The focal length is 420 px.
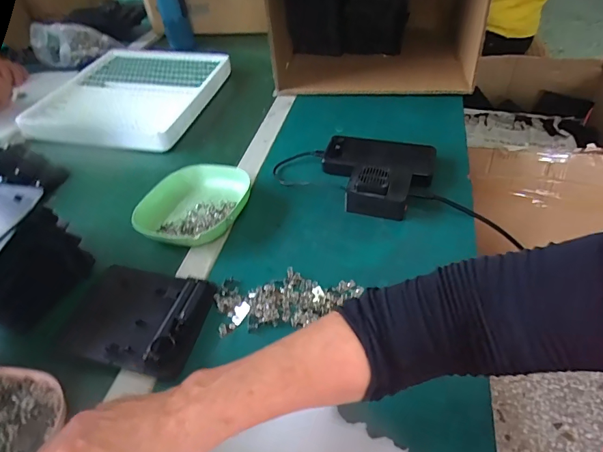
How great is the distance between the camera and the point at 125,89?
803mm

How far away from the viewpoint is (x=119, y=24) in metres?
1.052

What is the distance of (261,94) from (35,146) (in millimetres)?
406

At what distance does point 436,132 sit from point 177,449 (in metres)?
0.576

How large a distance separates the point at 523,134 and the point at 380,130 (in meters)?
0.747

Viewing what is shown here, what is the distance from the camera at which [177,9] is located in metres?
0.932

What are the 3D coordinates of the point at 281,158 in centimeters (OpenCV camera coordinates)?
(-3.0, -10.4, 64.4)

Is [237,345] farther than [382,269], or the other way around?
[382,269]

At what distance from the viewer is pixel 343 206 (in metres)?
0.541

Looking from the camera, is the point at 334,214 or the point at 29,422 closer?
the point at 29,422

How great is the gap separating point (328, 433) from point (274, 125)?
1.632 feet

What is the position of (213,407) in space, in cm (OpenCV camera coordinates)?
(-5.9, 12.2, 27.8)

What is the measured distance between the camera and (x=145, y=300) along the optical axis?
0.444 m

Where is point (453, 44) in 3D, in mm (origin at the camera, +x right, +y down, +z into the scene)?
(352, -422, 968)

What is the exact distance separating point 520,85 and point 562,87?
0.389 ft

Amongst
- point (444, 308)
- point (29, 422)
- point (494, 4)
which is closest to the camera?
point (444, 308)

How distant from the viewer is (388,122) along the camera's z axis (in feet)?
2.248

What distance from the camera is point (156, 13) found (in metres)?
0.975

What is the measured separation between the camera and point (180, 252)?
50.6 centimetres

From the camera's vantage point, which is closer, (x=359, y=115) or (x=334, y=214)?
(x=334, y=214)

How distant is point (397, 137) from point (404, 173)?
112 mm

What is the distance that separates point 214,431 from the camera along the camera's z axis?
27.5 cm

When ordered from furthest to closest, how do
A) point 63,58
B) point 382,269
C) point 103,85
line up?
point 63,58, point 103,85, point 382,269
